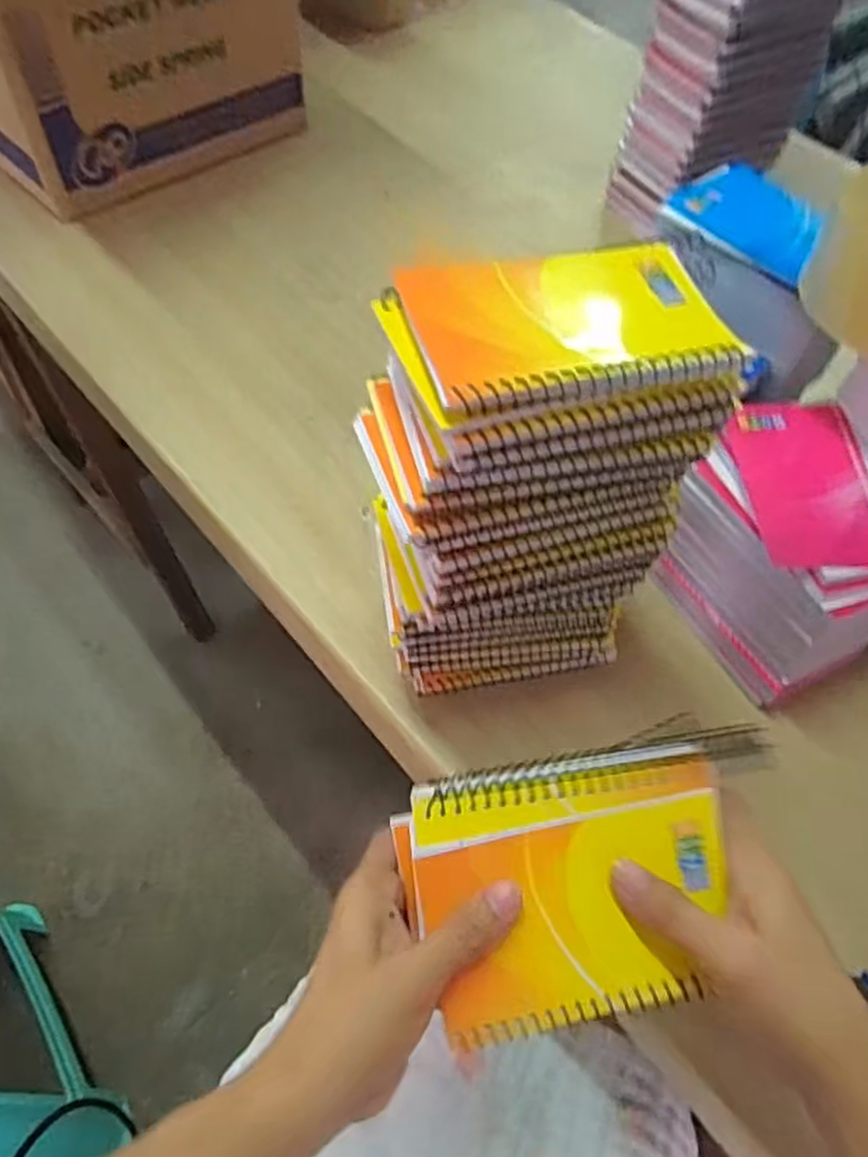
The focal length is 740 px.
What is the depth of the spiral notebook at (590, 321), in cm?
30.4
